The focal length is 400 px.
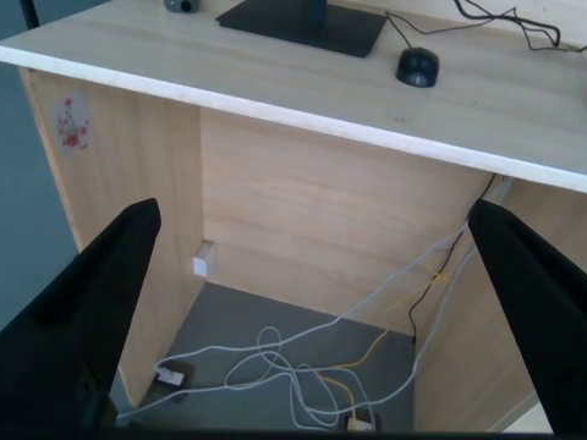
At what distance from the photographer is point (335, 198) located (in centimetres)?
105.0

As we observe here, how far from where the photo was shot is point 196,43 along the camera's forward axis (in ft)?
1.63

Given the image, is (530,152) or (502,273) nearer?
(502,273)

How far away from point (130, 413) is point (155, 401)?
0.07 metres

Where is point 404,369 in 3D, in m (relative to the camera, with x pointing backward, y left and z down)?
(-1.239, -0.349, 0.470)

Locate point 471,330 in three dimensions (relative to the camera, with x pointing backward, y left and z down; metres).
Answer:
(-0.914, -0.412, 0.256)

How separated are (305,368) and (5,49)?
3.573ft

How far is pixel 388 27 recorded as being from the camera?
2.192 feet

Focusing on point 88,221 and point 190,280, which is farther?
point 190,280

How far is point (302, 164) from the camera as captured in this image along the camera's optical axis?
1.00 metres

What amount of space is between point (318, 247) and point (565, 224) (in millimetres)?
643

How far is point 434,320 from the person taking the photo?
116.5 cm

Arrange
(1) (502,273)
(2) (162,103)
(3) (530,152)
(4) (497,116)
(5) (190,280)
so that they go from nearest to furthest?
(1) (502,273)
(3) (530,152)
(4) (497,116)
(2) (162,103)
(5) (190,280)

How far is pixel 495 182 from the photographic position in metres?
0.91

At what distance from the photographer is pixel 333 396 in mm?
1171

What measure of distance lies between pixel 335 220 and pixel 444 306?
0.39 m

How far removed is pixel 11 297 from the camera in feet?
4.19

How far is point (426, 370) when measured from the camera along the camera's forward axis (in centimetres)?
113.4

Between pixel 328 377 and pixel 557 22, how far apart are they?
103.8cm

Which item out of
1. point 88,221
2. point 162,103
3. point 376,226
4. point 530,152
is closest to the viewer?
point 530,152

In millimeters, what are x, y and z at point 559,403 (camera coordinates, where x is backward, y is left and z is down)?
(-84, -57, 39)

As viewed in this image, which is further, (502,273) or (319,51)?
(319,51)

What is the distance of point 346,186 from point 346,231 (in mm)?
155
